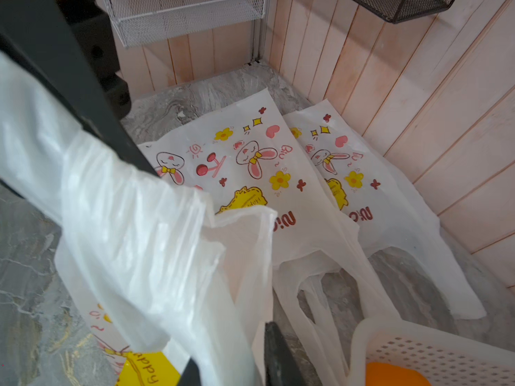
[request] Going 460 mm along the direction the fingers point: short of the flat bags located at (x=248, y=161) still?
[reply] no
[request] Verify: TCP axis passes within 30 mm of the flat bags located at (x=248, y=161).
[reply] no
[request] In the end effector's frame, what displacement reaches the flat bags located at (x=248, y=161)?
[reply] 6 mm right, 42 mm down, 367 mm forward
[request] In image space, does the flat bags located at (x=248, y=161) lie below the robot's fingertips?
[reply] no
